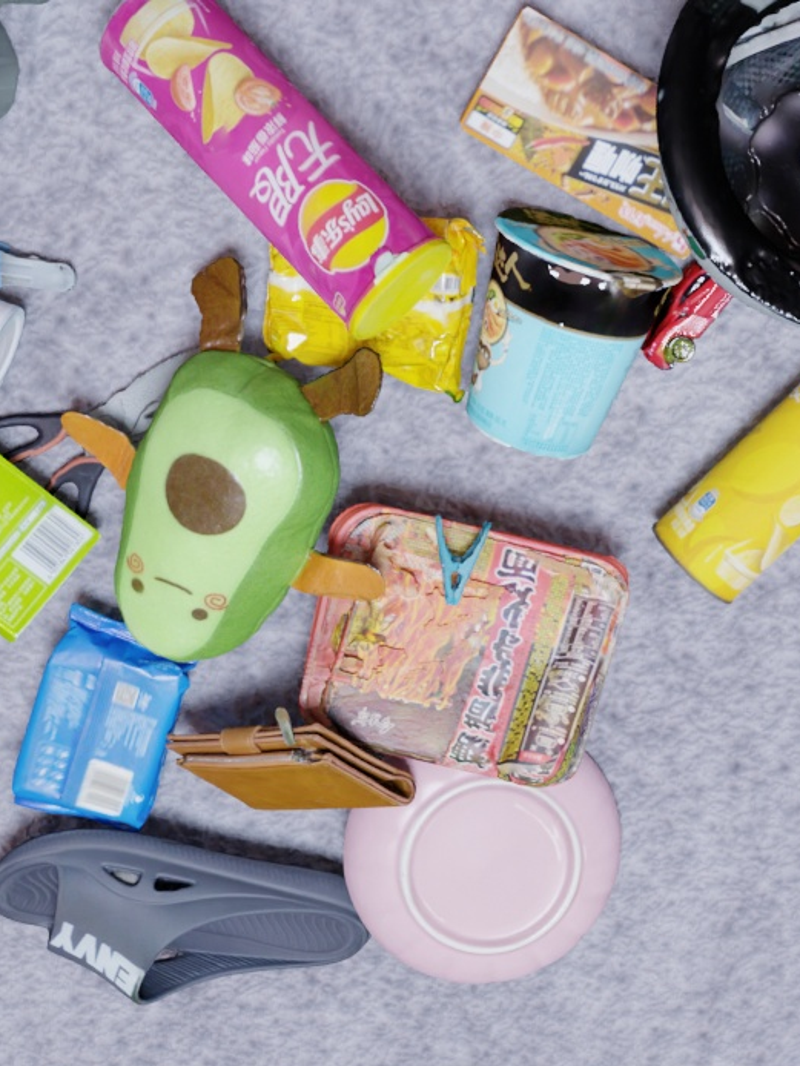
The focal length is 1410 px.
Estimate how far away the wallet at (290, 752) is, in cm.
90.1
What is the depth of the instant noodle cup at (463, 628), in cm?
89.1
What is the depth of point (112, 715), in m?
0.908
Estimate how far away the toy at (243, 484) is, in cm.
83.0
